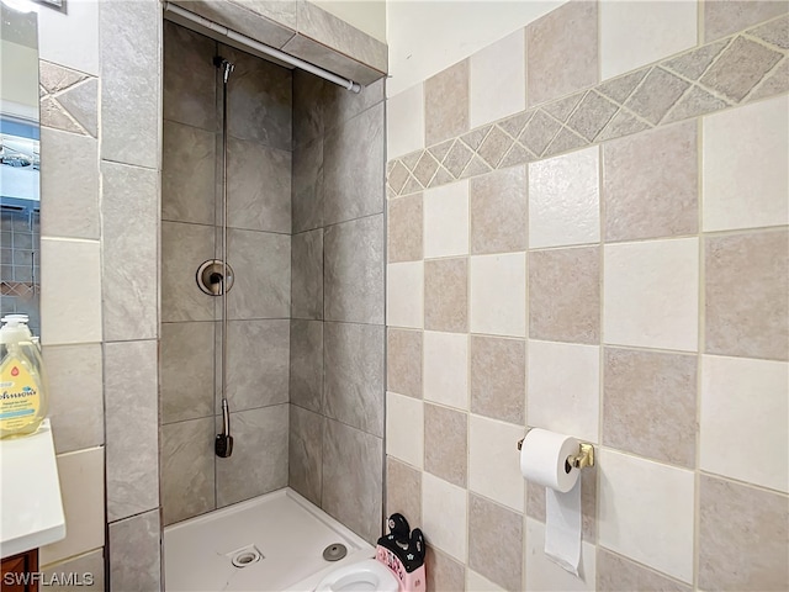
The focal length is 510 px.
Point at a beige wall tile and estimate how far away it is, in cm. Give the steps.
Location: (654, 524)
Edge pixels: (605, 448), (688, 581)
Span in pixels = sqrt((688 - 605)**2 + (581 - 448)**2) = 157 px
Actual span ~ 23.9 cm
Depth = focal length * actual span / span in pixels = 510 * 23.9 / 157 = 77.6 cm
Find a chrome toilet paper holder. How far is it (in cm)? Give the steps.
Location: (575, 458)
Edge pixels: (518, 443), (593, 459)
Span in pixels = sqrt((593 - 518)**2 + (459 - 443)**2) = 77 px
Actual span ~ 12.5 cm
Depth = focal length * actual span / span in pixels = 510 * 12.5 / 77 = 82.8 cm
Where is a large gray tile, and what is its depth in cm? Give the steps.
Location: (130, 252)
Edge pixels: (128, 167), (130, 338)
Span in pixels = sqrt((130 - 128)**2 + (338 - 167)**2) = 171 px
Actual span ~ 28.7 cm
Depth = focal length * actual span / span in pixels = 510 * 28.7 / 171 = 85.6 cm
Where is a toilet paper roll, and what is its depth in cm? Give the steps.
Location: (556, 492)
Edge pixels: (544, 429), (573, 575)
Span in pixels = sqrt((573 - 544)**2 + (575 - 429)**2) = 149 px
Actual span ~ 24.0 cm
Depth = focal length * actual span / span in pixels = 510 * 24.0 / 149 = 82.1 cm
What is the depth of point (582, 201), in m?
0.848
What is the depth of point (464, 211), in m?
1.031
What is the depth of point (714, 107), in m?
0.719
